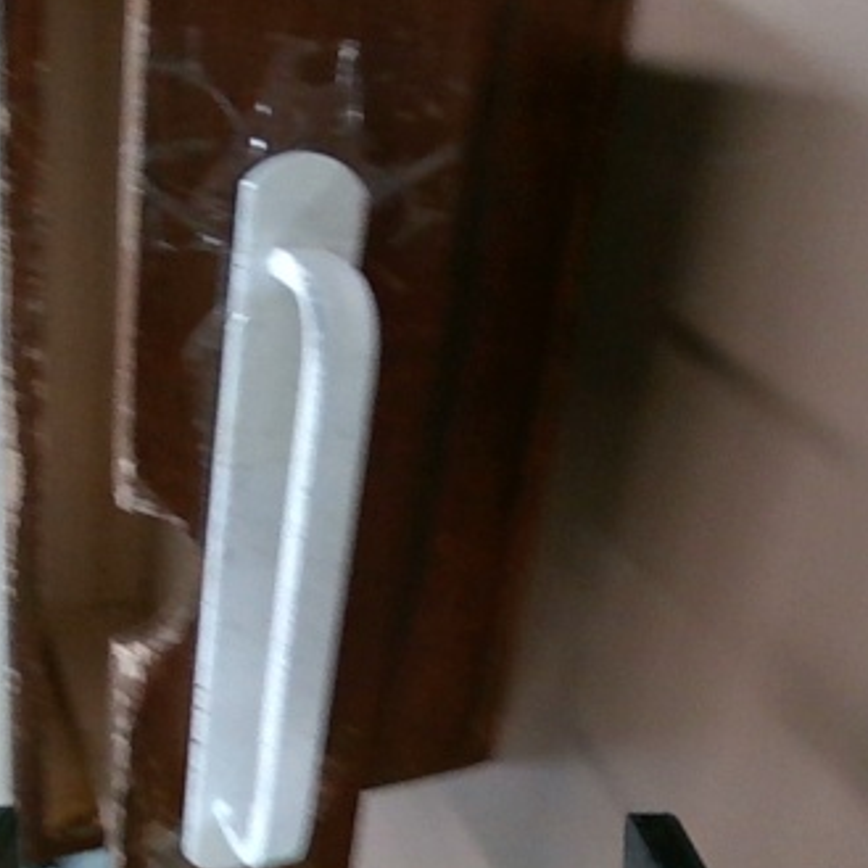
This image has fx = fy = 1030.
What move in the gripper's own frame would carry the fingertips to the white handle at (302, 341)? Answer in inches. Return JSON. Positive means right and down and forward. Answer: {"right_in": -0.3, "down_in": -2.5, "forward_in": 3.8}
